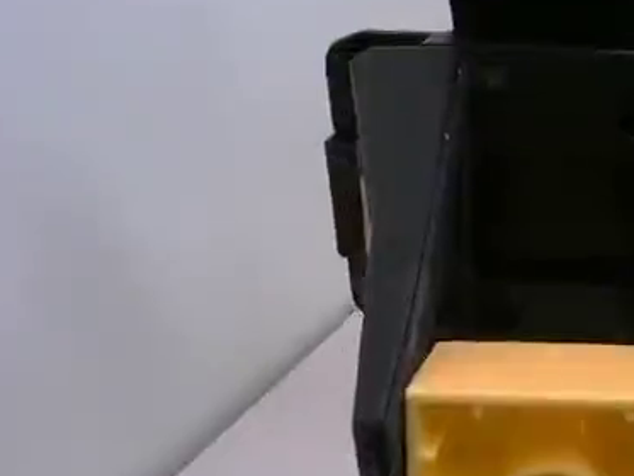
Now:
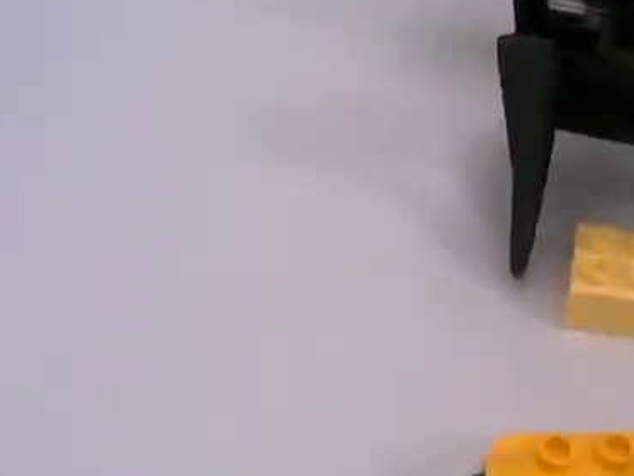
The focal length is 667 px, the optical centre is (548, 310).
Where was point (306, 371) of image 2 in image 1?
out of view
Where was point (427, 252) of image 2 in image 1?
out of view
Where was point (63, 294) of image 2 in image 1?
out of view
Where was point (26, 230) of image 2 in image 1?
out of view
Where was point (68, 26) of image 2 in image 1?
out of view
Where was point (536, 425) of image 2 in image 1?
out of view
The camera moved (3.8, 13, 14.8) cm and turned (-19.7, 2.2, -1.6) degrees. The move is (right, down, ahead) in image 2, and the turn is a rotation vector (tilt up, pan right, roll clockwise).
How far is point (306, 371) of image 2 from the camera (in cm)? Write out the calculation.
Match in image 1: out of view, so can't triangulate
Depth by eye ≈ 20.8 cm
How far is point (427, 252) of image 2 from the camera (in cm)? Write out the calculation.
Match in image 1: out of view, so can't triangulate
Depth by eye ≈ 25.0 cm
